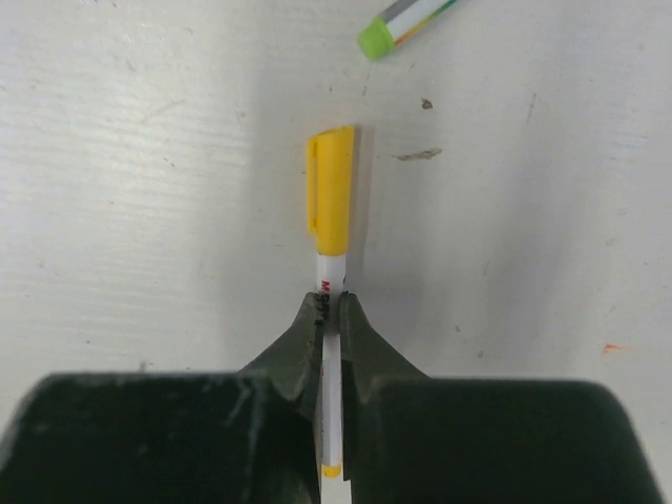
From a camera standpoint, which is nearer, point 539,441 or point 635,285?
point 539,441

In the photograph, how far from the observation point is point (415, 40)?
12.8 centimetres

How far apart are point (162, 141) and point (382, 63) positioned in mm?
76

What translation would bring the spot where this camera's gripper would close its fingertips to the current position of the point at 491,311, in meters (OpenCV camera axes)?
(0.063, 0.005, 0.012)

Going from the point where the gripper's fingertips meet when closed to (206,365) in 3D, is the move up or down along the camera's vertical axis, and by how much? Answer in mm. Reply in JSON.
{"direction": "down", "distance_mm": 26}

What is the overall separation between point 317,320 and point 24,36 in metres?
0.12

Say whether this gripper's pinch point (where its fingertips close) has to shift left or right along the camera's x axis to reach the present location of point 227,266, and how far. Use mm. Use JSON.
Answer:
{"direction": "left", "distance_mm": 38}

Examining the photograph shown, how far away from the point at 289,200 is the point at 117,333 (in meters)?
0.08

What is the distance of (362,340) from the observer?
99 millimetres

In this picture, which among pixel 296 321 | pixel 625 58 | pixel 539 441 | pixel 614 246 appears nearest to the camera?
pixel 539 441

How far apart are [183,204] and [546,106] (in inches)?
5.05

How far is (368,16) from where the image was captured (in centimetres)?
12.5

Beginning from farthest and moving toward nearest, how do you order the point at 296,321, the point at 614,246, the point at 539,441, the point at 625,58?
1. the point at 614,246
2. the point at 625,58
3. the point at 296,321
4. the point at 539,441

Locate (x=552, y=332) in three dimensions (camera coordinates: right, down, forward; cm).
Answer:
(8.8, 3.2, 16.7)

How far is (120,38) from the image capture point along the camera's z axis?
12.2 cm

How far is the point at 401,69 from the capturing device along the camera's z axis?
131 mm

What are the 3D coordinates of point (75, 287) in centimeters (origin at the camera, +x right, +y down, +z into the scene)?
(-9.5, 1.2, 14.6)

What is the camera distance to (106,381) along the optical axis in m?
0.04

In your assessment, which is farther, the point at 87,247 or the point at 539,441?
the point at 87,247

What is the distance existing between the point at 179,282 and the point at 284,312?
4.0 centimetres

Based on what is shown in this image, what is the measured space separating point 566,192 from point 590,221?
1.6cm

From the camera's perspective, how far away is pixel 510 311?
0.16 m

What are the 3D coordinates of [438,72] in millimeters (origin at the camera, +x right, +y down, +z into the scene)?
(33, -59, 132)

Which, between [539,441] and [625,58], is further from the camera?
[625,58]

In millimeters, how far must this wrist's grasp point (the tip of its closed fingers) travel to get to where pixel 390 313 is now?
24

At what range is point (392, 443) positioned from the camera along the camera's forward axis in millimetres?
33

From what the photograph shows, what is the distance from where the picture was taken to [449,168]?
0.14 metres
